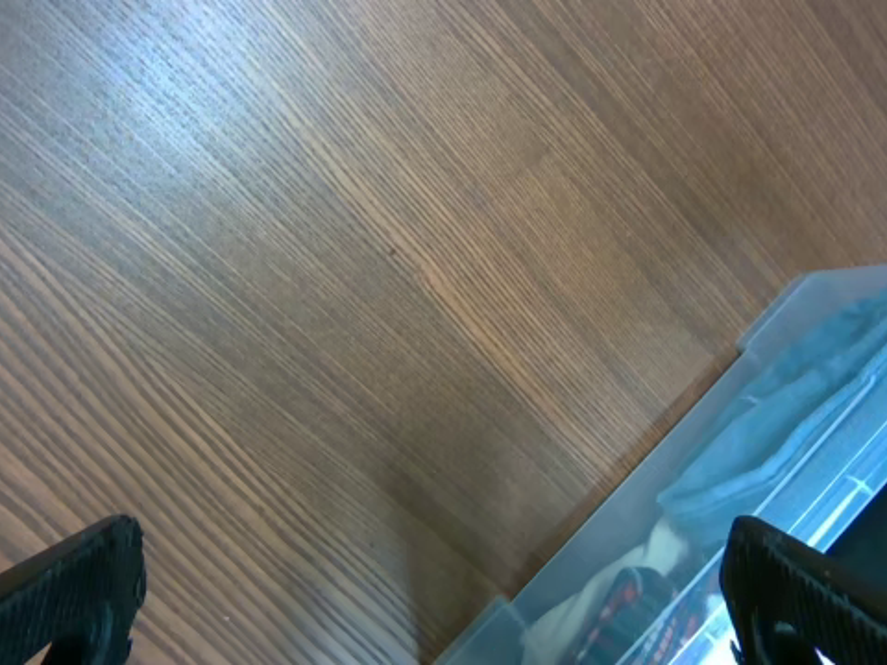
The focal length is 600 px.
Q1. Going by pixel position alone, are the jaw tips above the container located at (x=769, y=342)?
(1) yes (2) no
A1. 2

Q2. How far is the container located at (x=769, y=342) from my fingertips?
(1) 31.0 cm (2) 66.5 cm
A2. 1

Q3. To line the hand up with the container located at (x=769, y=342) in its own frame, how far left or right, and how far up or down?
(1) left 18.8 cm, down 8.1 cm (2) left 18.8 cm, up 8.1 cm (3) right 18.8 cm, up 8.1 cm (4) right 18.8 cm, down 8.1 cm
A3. 4

